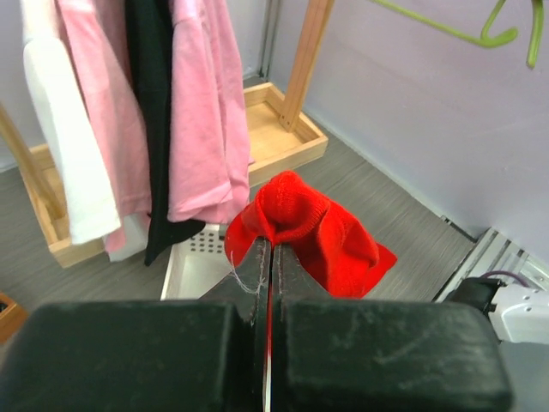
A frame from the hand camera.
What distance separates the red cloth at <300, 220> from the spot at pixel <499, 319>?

432 millimeters.

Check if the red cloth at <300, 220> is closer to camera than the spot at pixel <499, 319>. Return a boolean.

True

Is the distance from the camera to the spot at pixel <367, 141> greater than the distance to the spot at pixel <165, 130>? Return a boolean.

True

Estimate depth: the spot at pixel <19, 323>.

469 millimeters.

